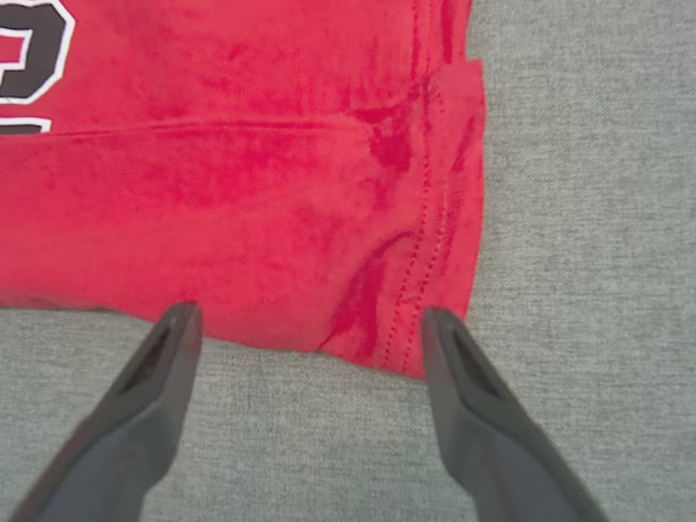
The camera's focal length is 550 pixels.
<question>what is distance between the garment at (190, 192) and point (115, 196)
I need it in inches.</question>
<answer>1</answer>
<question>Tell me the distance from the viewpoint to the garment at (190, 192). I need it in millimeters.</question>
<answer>170</answer>
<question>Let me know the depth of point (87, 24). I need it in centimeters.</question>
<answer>19</answer>
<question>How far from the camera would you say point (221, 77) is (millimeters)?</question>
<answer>177</answer>
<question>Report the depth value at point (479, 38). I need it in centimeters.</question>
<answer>18</answer>
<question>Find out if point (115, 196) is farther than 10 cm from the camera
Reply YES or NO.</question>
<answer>YES</answer>
